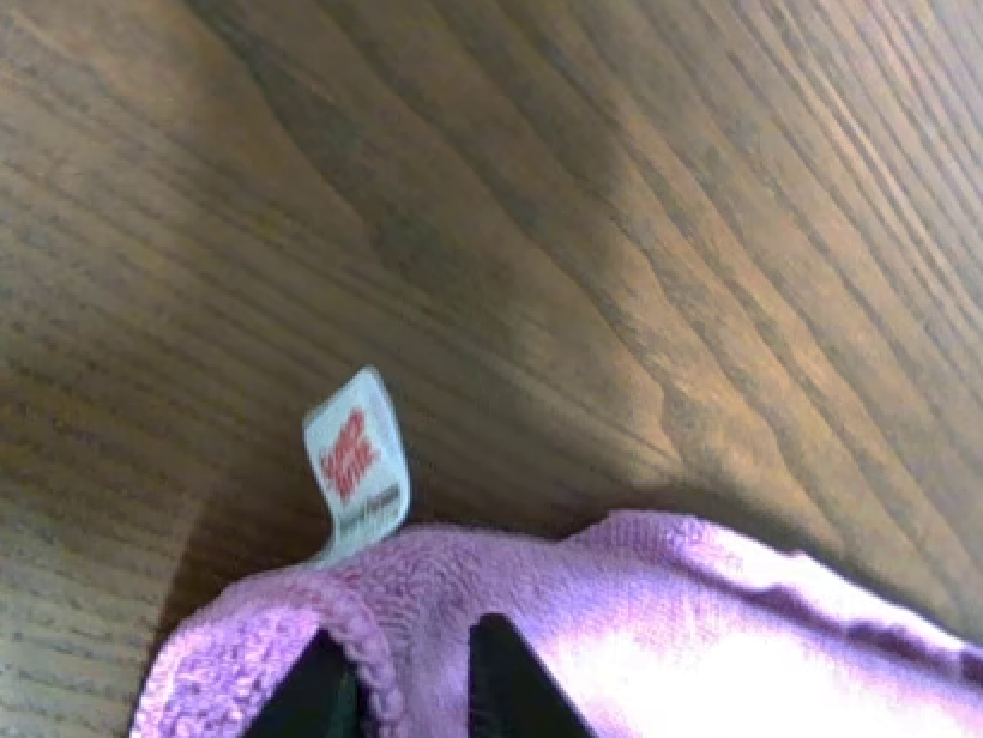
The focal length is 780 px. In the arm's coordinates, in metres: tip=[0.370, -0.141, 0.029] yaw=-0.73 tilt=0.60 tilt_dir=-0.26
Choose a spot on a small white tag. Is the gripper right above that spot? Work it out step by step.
Small white tag: pixel (353, 437)
Going straight down, the gripper lands at: (272, 538)
Error right in the picture ~ 0.014 m
Error up in the picture ~ 0.016 m
Picture right, in the arm's axes = (cos(yaw), sin(yaw)) = (cos(-0.73), sin(-0.73)) = (0.745, -0.667)
Picture up, in the arm's axes = (-sin(yaw), cos(yaw)) = (0.667, 0.745)
Move = error right * picture right + error up * picture up = 0.014 * (0.745, -0.667) + 0.016 * (0.667, 0.745) = (0.021, 0.003) m
New position = tip + move = (0.370, -0.141) + (0.021, 0.003) = (0.391, -0.138) m
Distance to move = sqrt(0.021**2 + 0.003**2) = 0.021 m
Lined up (within 0.02 m)? 0.021 >= 0.02, so no
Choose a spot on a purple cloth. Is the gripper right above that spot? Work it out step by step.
Purple cloth: pixel (768, 688)
Going straight down, the gripper lands at: (272, 538)
Error right in the picture ~ 0.116 m
Error up in the picture ~ -0.056 m
Picture right, in the arm's axes = (cos(yaw), sin(yaw)) = (cos(-0.73), sin(-0.73)) = (0.745, -0.667)
Picture up, in the arm's axes = (-sin(yaw), cos(yaw)) = (0.667, 0.745)
Move = error right * picture right + error up * picture up = 0.116 * (0.745, -0.667) + (-0.056) * (0.667, 0.745) = (0.049, -0.119) m
New position = tip + move = (0.370, -0.141) + (0.049, -0.119) = (0.419, -0.260) m
Distance to move = sqrt(0.049**2 + (-0.119)**2) = 0.129 m
Lined up (within 0.02 m)? 0.129 >= 0.02, so no
